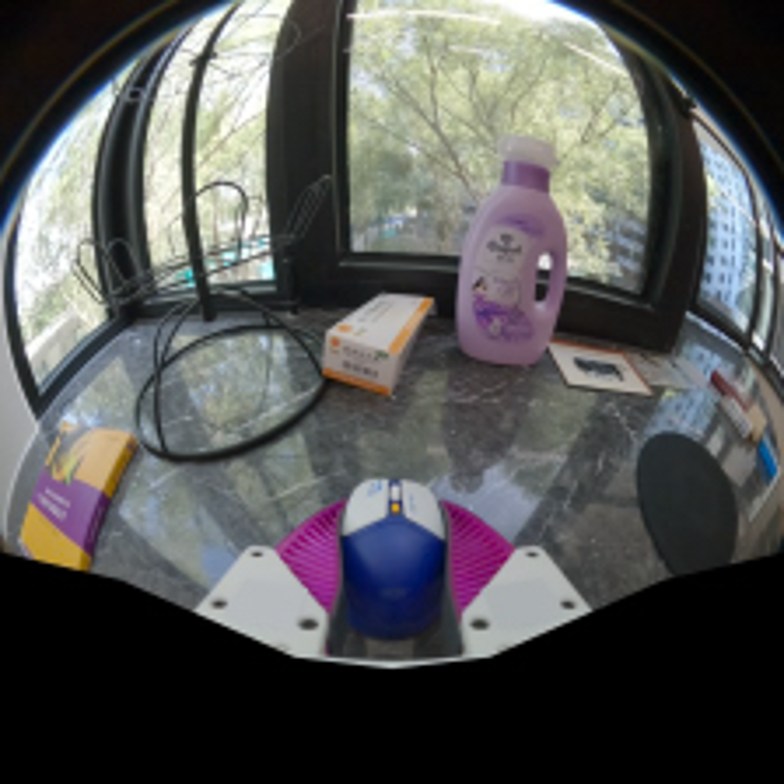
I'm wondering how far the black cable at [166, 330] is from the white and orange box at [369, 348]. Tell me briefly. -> Estimated: 450 mm.
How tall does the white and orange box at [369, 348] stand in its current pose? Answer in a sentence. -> It's 58 mm tall.
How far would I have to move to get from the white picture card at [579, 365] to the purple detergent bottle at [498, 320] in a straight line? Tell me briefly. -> About 147 mm apart.
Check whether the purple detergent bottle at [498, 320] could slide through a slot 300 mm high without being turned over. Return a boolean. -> true
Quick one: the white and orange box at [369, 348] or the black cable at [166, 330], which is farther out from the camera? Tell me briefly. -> Looks like the black cable.
